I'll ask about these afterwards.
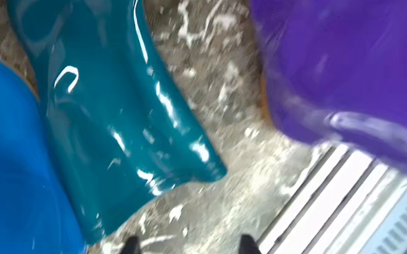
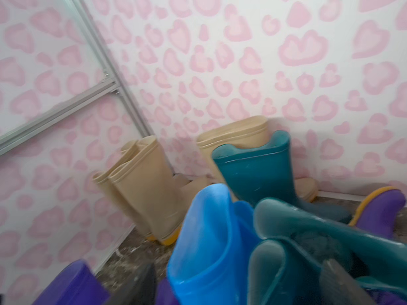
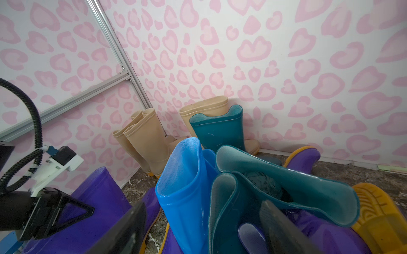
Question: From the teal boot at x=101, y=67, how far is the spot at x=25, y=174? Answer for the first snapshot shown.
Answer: The teal boot at x=101, y=67 and the spot at x=25, y=174 are 11.2 cm apart.

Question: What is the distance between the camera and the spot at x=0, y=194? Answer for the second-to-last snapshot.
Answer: The spot at x=0, y=194 has a depth from the camera of 61.1 cm.

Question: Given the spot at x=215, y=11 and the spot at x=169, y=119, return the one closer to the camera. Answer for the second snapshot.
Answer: Of the spot at x=215, y=11 and the spot at x=169, y=119, nearest the camera position is the spot at x=215, y=11.

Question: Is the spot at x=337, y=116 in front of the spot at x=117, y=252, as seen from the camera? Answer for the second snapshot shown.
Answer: yes

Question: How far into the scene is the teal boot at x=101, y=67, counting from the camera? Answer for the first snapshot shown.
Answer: The teal boot at x=101, y=67 appears at a camera distance of 30.0 cm.

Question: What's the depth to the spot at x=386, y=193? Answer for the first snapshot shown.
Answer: In camera coordinates, the spot at x=386, y=193 has a depth of 38.9 cm.

